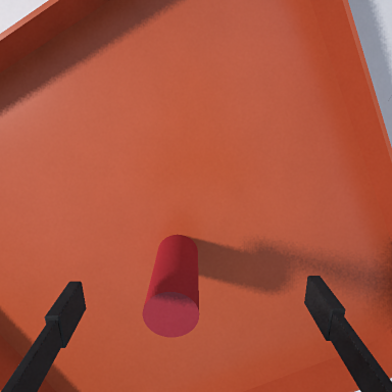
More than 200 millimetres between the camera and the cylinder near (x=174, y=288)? no
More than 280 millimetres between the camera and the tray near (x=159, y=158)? no
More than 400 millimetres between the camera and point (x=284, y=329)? no
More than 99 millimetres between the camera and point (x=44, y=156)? yes
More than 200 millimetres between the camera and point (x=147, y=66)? no
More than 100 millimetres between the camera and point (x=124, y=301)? yes
